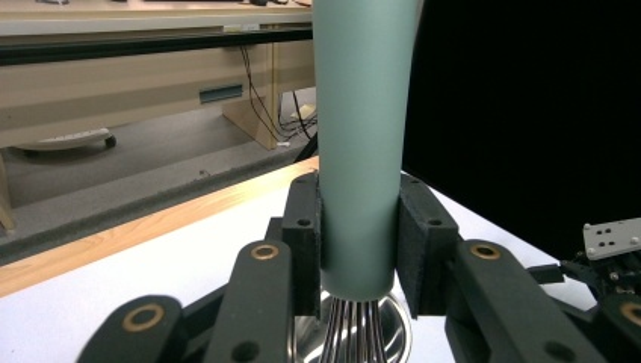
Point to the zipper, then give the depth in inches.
I can't tell, because I don't see any zipper.

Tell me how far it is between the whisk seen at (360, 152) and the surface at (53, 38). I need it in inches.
The Euclidean distance from the whisk seen at (360, 152) to the surface at (53, 38) measures 52.1 in.

